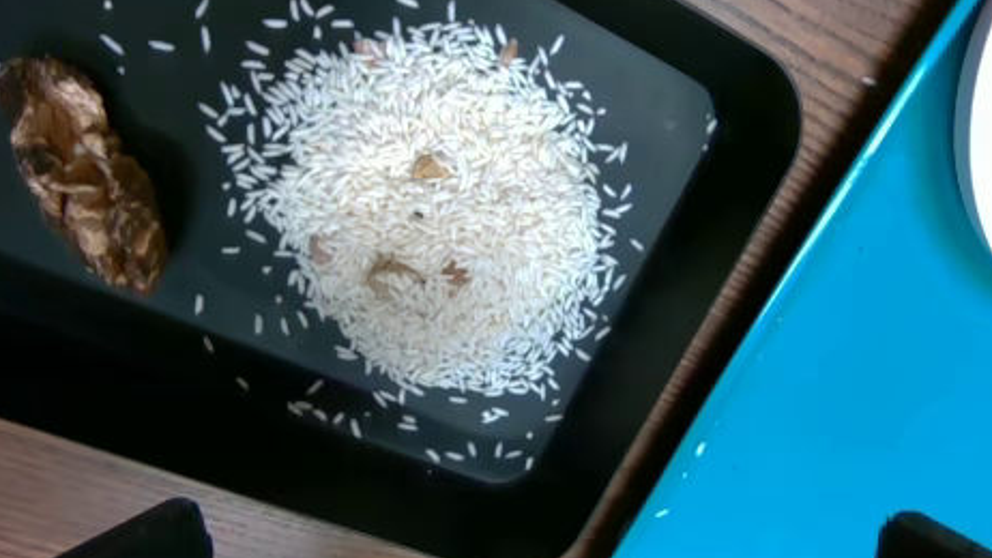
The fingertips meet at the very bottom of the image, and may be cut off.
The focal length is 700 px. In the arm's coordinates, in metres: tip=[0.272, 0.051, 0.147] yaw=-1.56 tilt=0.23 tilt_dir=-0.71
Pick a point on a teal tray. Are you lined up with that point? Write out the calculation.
Teal tray: at (909, 398)
Going straight down, the gripper lands at: (476, 275)
Gap right in the picture: about 0.175 m
Gap up in the picture: about -0.061 m
Picture right, in the arm's axes = (cos(yaw), sin(yaw)) = (cos(-1.56), sin(-1.56)) = (0.011, -1.000)
Picture up, in the arm's axes = (-sin(yaw), cos(yaw)) = (1.000, 0.011)
Move = gap right * picture right + gap up * picture up = 0.175 * (0.011, -1.000) + (-0.061) * (1.000, 0.011) = (-0.059, -0.176) m
New position = tip + move = (0.272, 0.051) + (-0.059, -0.176) = (0.213, -0.125) m
Length of the move = sqrt((-0.059)^2 + (-0.176)^2) = 0.186 m
Lined up (within 0.02 m)? 0.186 >= 0.02, so no
